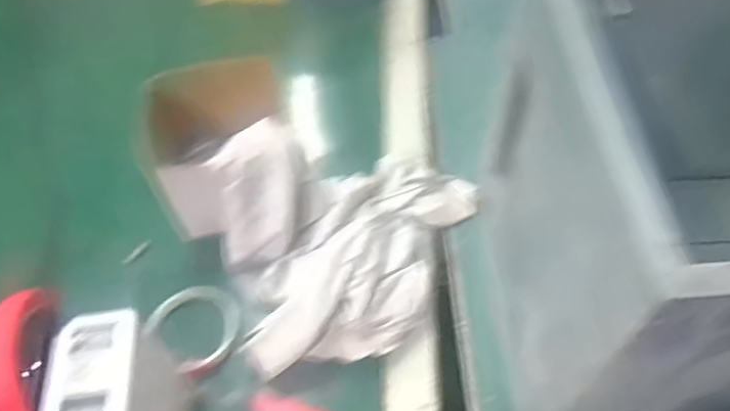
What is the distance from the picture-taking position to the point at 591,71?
344mm

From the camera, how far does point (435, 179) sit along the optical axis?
0.671 m

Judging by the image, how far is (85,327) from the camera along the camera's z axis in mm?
448

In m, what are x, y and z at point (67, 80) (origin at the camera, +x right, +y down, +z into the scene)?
(-0.408, -0.171, 0.861)

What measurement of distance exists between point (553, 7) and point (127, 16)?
717 mm

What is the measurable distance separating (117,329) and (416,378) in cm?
25.5

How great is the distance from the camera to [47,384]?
42.2cm

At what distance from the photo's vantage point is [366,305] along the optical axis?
53.6 centimetres

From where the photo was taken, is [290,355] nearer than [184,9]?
Yes

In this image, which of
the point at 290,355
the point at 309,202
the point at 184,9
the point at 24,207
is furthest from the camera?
the point at 184,9

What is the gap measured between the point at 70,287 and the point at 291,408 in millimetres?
249

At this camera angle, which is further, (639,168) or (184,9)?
(184,9)

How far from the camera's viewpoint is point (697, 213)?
0.683 metres

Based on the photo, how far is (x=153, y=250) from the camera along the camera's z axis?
645 mm

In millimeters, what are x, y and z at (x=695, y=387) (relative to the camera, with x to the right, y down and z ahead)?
(235, 130, 406)

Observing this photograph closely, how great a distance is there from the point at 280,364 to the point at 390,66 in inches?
17.69

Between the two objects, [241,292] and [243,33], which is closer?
[241,292]

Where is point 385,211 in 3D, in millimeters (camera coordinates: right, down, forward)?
(22, 6, 615)

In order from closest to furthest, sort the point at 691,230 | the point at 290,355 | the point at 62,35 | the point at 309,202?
the point at 290,355 < the point at 309,202 < the point at 691,230 < the point at 62,35

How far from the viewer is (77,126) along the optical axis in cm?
84.3

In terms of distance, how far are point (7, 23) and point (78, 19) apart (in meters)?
0.086

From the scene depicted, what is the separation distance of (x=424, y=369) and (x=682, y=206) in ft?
1.215

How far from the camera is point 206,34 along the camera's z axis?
978 millimetres
